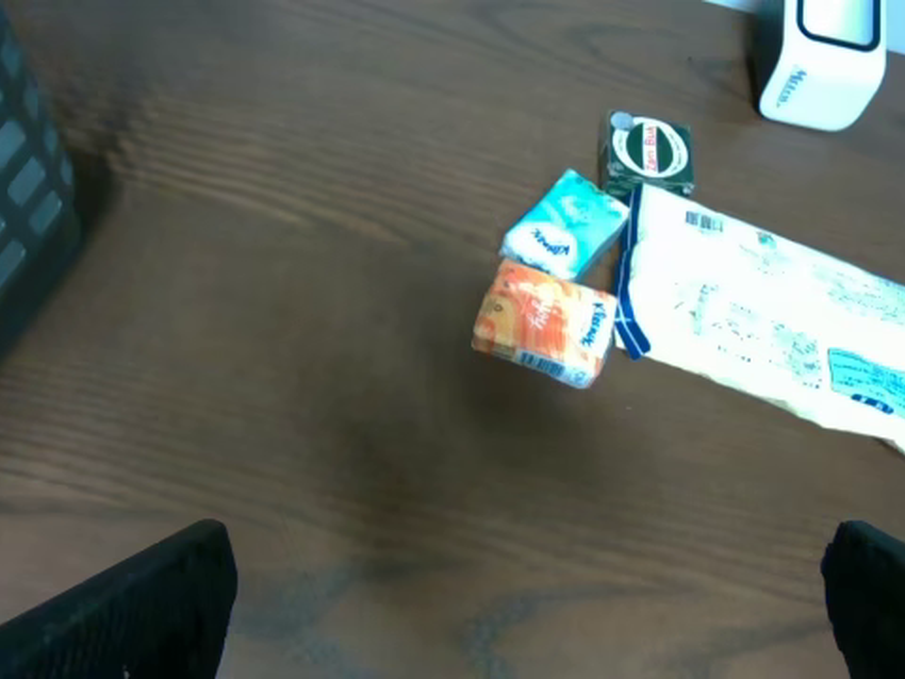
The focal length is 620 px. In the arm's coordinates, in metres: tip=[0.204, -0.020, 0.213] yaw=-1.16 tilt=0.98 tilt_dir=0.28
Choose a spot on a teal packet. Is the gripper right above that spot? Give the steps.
Teal packet: pixel (568, 229)
Where the gripper would land: (425, 637)
Offset right in the picture ~ 0.063 m
Offset up in the picture ~ 0.223 m
Picture right, in the arm's axes = (cos(yaw), sin(yaw)) = (cos(-1.16), sin(-1.16)) = (0.399, -0.917)
Picture up, in the arm's axes = (-sin(yaw), cos(yaw)) = (0.917, 0.399)
Move = offset right * picture right + offset up * picture up = 0.063 * (0.399, -0.917) + 0.223 * (0.917, 0.399) = (0.230, 0.031) m
New position = tip + move = (0.204, -0.020) + (0.230, 0.031) = (0.434, 0.011) m
Distance to move = sqrt(0.230**2 + 0.031**2) = 0.232 m
Lined up (within 0.02 m)? 0.232 >= 0.02, so no
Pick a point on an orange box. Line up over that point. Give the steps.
Orange box: pixel (543, 327)
Where the gripper would land: (425, 637)
Offset right in the picture ~ 0.050 m
Offset up in the picture ~ 0.156 m
Picture right, in the arm's axes = (cos(yaw), sin(yaw)) = (cos(-1.16), sin(-1.16)) = (0.399, -0.917)
Picture up, in the arm's axes = (-sin(yaw), cos(yaw)) = (0.917, 0.399)
Move = offset right * picture right + offset up * picture up = 0.050 * (0.399, -0.917) + 0.156 * (0.917, 0.399) = (0.163, 0.016) m
New position = tip + move = (0.204, -0.020) + (0.163, 0.016) = (0.367, -0.004) m
Distance to move = sqrt(0.163**2 + 0.016**2) = 0.164 m
Lined up already (within 0.02 m)? 0.164 >= 0.02, so no
